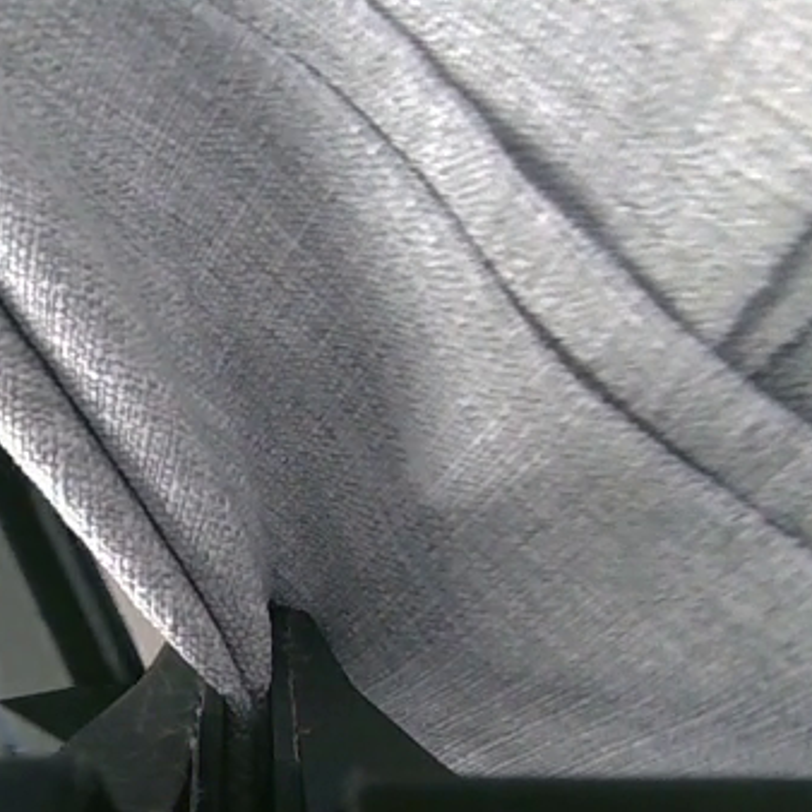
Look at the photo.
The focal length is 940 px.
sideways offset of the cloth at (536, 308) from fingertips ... Right: 31 mm
